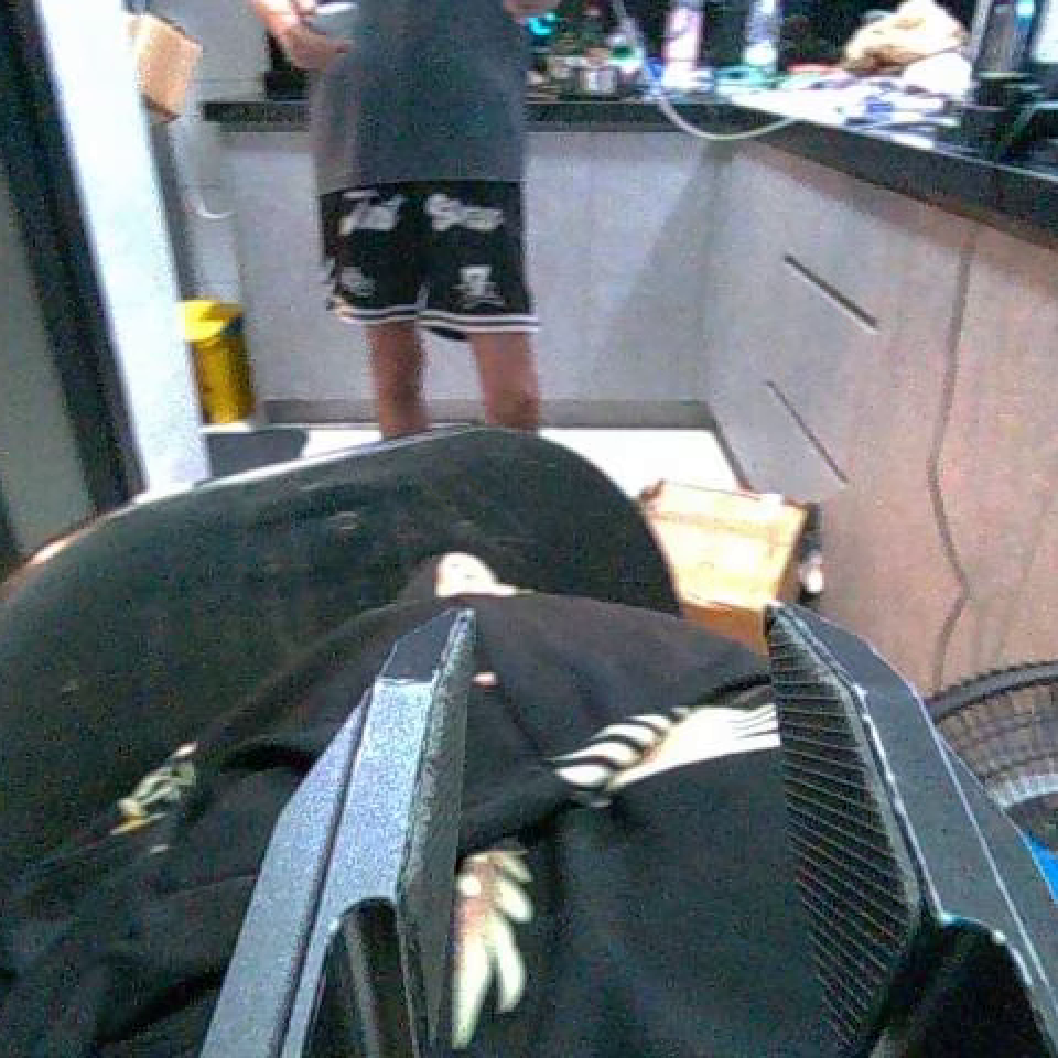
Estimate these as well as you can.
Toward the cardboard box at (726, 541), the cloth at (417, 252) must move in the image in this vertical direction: down.
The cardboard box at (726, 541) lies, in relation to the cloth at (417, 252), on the right side of it in the image.
